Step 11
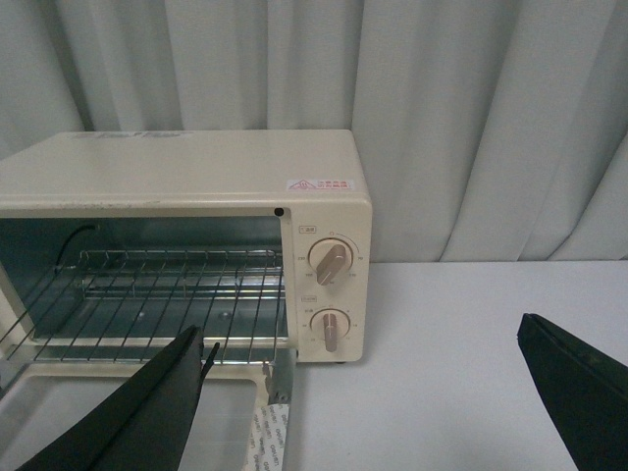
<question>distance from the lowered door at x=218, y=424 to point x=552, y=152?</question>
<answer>46.1 cm.</answer>
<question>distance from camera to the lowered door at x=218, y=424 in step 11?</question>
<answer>35.3 cm.</answer>
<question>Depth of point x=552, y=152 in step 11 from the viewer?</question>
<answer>44.7 cm.</answer>
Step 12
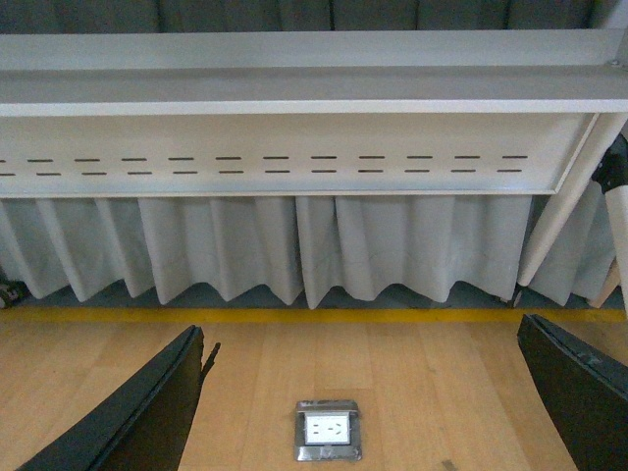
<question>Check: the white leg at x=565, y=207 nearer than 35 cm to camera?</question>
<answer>No.</answer>
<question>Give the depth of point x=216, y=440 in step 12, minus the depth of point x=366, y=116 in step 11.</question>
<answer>24.4 cm.</answer>
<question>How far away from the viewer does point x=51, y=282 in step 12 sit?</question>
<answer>97.9 cm.</answer>
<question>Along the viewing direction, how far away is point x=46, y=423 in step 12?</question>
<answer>73.5 cm.</answer>
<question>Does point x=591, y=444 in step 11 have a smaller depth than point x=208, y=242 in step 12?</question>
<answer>Yes.</answer>
